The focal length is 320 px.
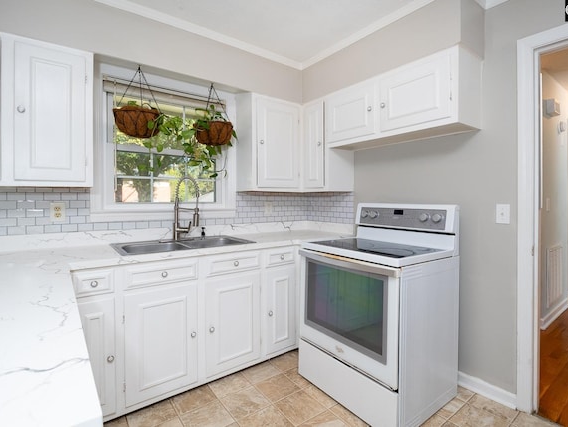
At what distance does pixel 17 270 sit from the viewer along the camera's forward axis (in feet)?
4.77

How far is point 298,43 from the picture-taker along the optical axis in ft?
8.42

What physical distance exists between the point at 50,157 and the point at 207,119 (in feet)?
3.53

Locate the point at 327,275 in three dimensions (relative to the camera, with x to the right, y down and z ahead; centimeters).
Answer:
(28, 39, 204)

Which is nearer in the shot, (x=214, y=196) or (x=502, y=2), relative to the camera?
(x=502, y=2)

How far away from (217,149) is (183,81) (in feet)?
1.86

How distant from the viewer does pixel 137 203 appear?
2.40 metres

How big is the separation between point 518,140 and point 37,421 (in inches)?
90.0

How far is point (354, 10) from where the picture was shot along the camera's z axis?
2.12 m

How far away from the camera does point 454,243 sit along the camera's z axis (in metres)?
1.92

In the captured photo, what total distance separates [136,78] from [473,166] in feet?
7.77

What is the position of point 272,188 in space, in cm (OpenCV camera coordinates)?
(-10, -21, 271)

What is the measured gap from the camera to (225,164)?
280cm

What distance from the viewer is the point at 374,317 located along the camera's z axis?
5.64 feet

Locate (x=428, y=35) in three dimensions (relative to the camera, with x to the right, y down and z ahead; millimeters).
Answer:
(877, -1076, 1942)

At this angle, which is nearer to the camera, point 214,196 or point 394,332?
point 394,332

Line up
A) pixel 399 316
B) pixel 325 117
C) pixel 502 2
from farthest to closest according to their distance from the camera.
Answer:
1. pixel 325 117
2. pixel 502 2
3. pixel 399 316

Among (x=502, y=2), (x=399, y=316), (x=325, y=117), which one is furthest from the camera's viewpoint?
(x=325, y=117)

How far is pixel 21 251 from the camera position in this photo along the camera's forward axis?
75.2 inches

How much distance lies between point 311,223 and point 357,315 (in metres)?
1.53

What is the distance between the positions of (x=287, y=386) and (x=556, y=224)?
122 inches

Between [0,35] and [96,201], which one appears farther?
[96,201]

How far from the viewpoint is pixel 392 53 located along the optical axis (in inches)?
84.4
